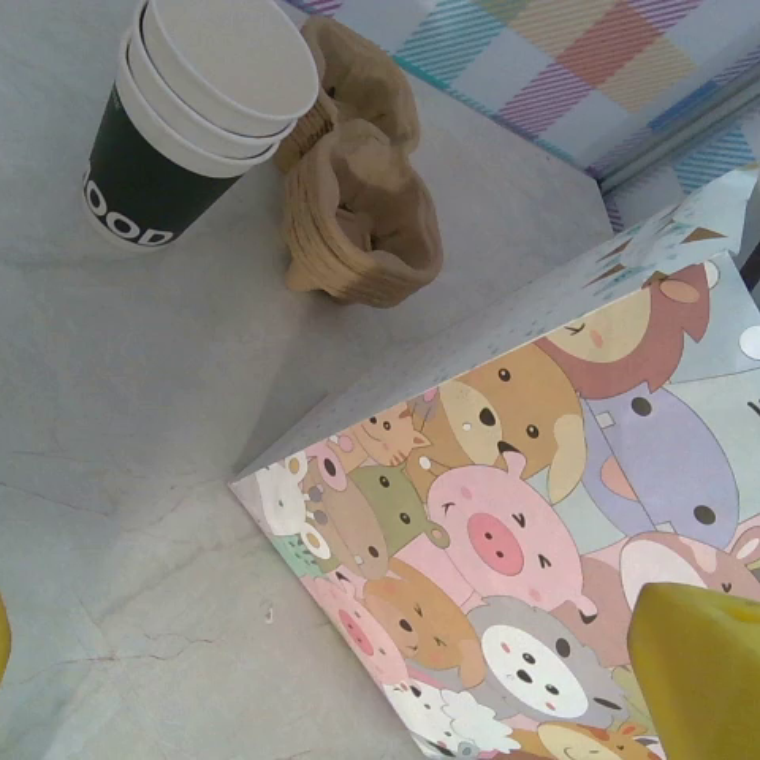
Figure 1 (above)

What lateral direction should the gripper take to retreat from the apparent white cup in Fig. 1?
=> Right
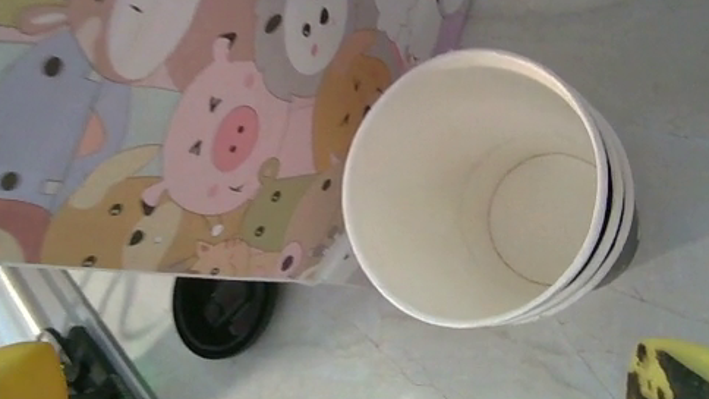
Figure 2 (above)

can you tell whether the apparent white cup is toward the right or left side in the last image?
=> Right
